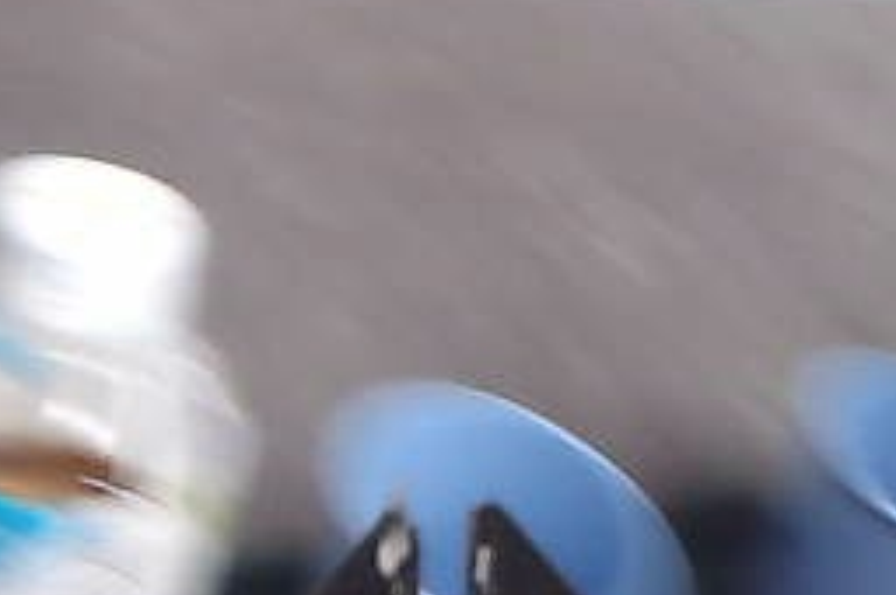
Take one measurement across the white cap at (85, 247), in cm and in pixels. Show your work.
Physical size ≈ 3.1 cm
Edge pixels: (75, 331), (96, 161)
Size in the image = sqrt((96 - 75)^2 + (331 - 161)^2) = 171 px
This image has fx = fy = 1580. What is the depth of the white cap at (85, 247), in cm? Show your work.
Distance from the camera = focal length * physical size / size in the image = 1580 * 3.1 / 171 = 28.6 cm
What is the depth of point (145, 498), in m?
0.295
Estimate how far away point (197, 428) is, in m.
0.307
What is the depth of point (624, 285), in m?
0.713
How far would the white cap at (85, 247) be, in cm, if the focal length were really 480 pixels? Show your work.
Distance from the camera = focal length * physical size / size in the image = 480 * 3.1 / 171 = 8.7 cm
